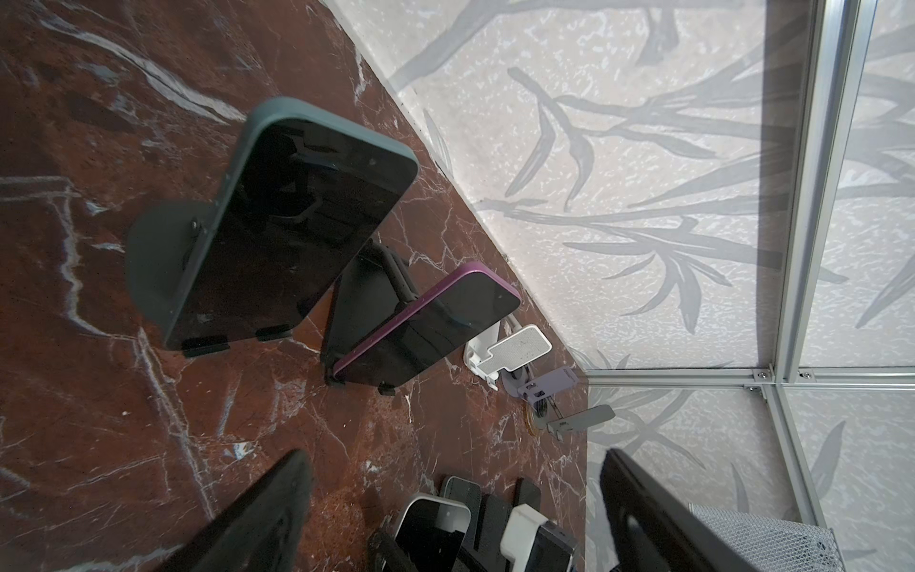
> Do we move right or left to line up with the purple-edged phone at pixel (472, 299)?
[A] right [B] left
A
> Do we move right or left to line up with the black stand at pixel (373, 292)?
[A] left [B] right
A
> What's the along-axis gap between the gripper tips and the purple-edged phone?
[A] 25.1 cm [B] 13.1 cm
B
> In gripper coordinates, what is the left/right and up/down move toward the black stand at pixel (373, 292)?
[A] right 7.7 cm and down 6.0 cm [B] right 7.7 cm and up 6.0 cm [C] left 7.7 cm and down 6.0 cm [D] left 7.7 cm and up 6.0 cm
C
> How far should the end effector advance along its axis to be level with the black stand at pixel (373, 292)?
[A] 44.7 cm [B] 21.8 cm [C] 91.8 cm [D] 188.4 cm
B
